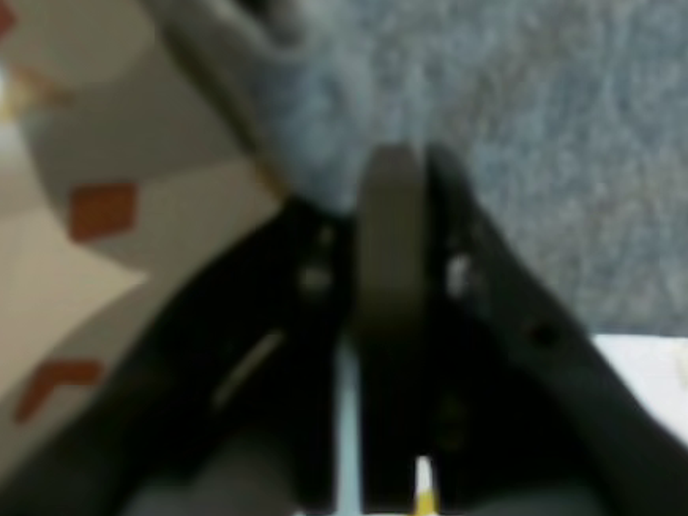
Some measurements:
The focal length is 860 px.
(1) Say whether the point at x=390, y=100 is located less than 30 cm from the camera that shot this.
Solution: yes
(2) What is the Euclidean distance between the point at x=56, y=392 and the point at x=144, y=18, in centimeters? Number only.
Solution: 5
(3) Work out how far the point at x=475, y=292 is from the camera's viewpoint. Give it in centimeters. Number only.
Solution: 9
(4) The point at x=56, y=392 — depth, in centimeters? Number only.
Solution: 11
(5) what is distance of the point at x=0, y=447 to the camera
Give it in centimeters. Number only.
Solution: 11
